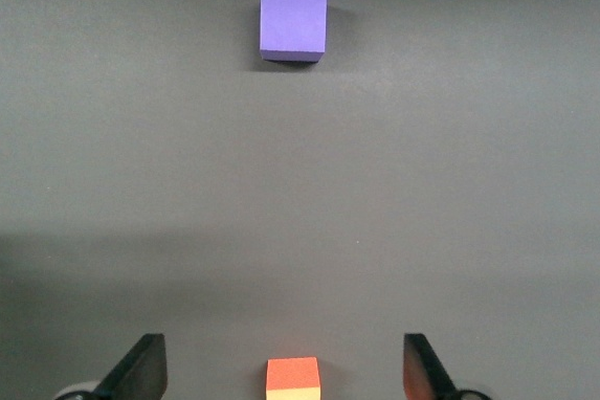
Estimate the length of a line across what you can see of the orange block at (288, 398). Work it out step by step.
Physical size: about 6.2 cm
Edges: (265, 398), (320, 398)
Apparent size = 320 - 265 = 55 px
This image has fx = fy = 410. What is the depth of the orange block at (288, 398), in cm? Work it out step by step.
Distance = focal length * physical size / apparent size = 410 * 6.2 / 55 = 46.2 cm
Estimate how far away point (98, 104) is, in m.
0.437
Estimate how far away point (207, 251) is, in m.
0.474
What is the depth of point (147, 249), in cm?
47.0
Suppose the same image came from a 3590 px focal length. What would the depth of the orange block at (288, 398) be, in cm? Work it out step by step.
Distance = focal length * physical size / apparent size = 3590 * 6.2 / 55 = 404.7 cm
